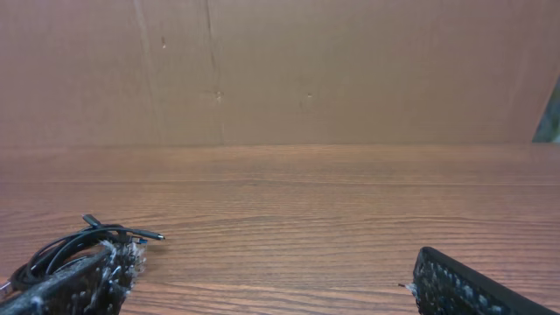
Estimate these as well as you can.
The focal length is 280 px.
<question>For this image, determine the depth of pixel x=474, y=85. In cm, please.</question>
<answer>55.7</answer>
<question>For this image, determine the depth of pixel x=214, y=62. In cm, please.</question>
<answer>57.8</answer>
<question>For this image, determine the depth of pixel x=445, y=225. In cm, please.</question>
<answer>37.4</answer>
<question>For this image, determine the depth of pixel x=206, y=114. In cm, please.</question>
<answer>62.6</answer>
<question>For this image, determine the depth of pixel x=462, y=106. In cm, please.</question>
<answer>57.6</answer>
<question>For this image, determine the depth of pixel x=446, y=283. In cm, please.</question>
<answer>7.9</answer>
